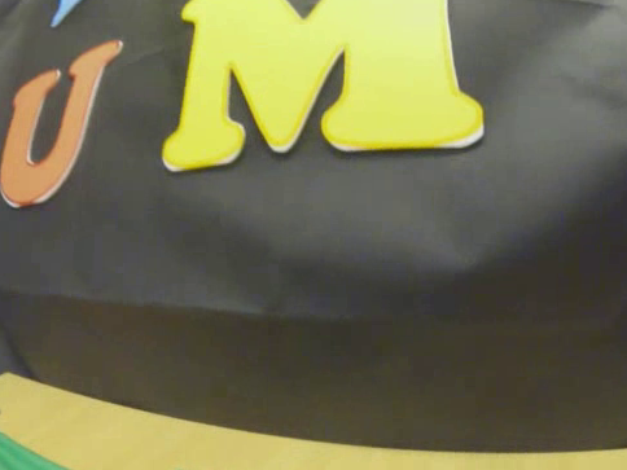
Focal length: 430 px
farther from lens, the spot at 147,460 or the spot at 586,383 = The spot at 147,460.
farther from lens, the spot at 128,402 or the spot at 441,317 = The spot at 128,402.
farther from lens, the spot at 578,148 or the spot at 58,403 = The spot at 58,403.
depth of the spot at 535,395 = 32.6 cm.
real distance the spot at 58,403 to the spot at 535,395 = 65.1 cm.
